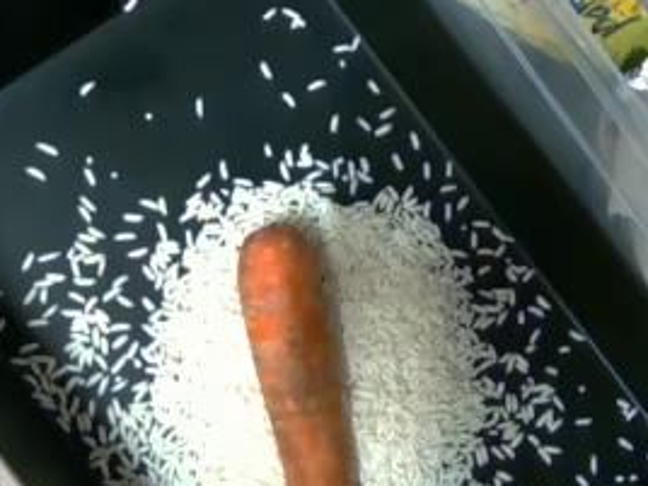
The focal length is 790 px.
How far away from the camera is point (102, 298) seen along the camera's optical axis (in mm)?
266

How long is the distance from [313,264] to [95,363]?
3.16 inches

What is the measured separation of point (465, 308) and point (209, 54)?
0.424 ft

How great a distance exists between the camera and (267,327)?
0.248 m

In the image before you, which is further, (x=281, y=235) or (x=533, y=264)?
(x=533, y=264)

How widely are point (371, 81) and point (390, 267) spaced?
0.069 metres

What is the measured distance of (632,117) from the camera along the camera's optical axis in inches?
8.06

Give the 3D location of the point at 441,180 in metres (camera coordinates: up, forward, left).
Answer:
(0.023, 0.289, -0.043)

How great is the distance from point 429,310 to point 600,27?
122mm

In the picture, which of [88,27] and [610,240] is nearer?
[610,240]

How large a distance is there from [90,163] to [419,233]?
11.7 centimetres

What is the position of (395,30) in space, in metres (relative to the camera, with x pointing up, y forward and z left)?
(0.074, 0.279, -0.025)

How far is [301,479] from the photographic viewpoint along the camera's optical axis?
9.76 inches

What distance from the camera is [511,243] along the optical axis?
0.949 feet

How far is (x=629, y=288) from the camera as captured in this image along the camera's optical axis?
0.258 metres

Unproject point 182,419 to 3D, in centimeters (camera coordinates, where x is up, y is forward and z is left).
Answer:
(-5.9, 26.3, 4.7)

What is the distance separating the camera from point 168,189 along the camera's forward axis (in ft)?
0.903

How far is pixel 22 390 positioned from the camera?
0.257 m

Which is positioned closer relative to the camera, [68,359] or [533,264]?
[68,359]

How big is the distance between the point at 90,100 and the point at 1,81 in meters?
0.030

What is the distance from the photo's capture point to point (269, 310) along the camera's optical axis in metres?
0.248
